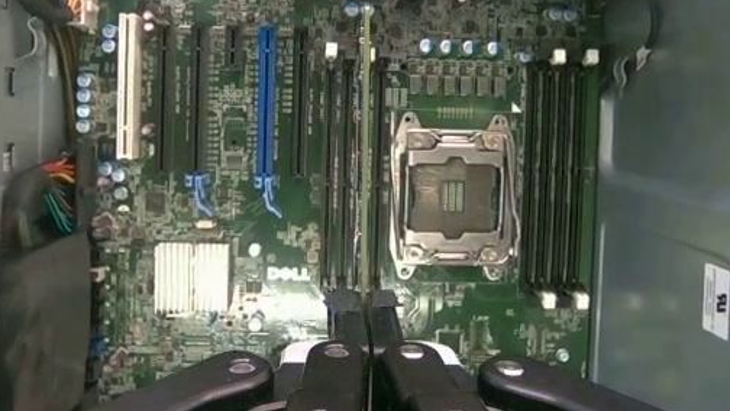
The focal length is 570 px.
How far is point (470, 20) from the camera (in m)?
0.354
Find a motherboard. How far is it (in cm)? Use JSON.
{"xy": [307, 129], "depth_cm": 35.3}
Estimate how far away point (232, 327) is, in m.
0.354
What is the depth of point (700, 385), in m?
0.258
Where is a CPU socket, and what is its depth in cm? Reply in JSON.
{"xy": [452, 194], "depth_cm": 35.5}
